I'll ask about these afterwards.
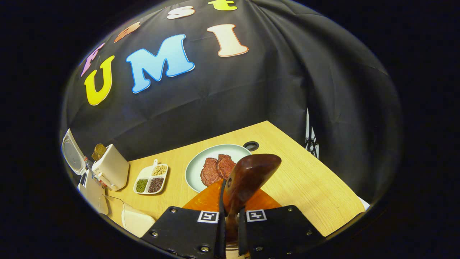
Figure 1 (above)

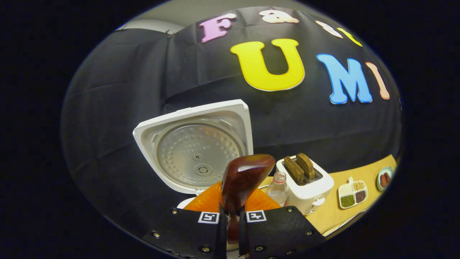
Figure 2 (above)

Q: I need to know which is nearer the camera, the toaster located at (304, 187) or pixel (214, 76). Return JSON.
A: {"value": "toaster located at (304, 187)"}
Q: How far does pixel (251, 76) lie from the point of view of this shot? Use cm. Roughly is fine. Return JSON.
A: {"value_cm": 45}
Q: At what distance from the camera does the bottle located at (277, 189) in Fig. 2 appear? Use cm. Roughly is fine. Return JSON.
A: {"value_cm": 22}
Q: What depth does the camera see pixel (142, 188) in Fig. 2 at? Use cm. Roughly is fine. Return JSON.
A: {"value_cm": 65}
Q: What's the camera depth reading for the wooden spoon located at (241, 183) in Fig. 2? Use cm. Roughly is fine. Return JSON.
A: {"value_cm": 7}
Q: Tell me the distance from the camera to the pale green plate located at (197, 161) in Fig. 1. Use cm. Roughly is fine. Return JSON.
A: {"value_cm": 35}
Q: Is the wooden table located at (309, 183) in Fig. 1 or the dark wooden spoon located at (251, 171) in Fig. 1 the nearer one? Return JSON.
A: {"value": "dark wooden spoon"}
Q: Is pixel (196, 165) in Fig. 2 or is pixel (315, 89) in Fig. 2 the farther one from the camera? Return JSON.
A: {"value": "pixel (315, 89) in Fig. 2"}
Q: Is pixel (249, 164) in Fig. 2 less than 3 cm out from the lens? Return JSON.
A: {"value": false}
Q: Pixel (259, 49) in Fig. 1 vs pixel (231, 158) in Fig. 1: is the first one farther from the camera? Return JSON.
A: {"value": true}
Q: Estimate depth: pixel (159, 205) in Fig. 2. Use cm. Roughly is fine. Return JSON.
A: {"value_cm": 72}
